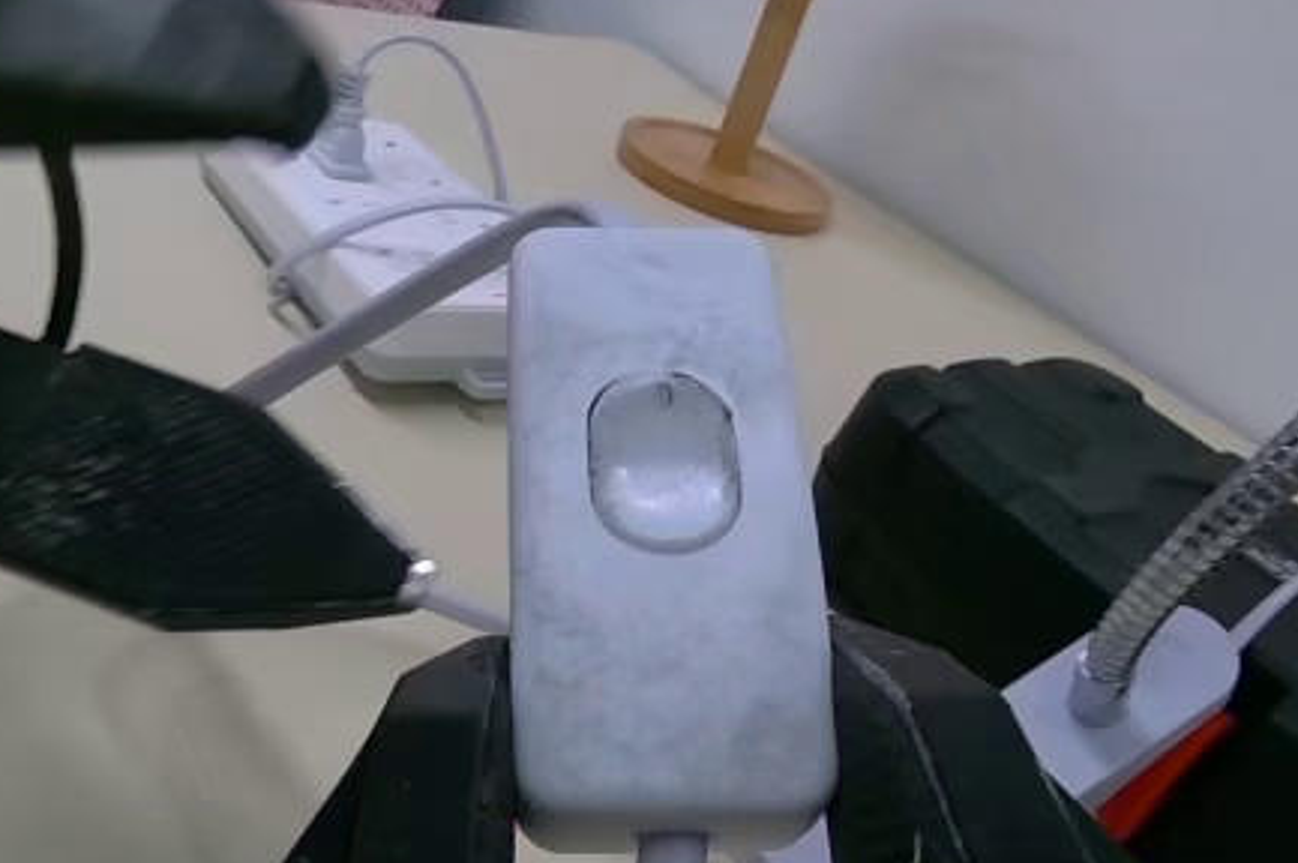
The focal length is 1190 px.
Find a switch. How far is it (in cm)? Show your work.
Position in the image: (663, 513)
Opposite edges: (589, 464), (738, 464)
Span in the image = 738 - 589 = 149 px
Physical span ≈ 1.2 cm
Depth = focal length * physical span / span in the image = 1190 * 1.2 / 149 = 9.6 cm
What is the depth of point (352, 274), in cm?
36.9
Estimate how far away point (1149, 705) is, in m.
0.251
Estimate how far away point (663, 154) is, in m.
0.668
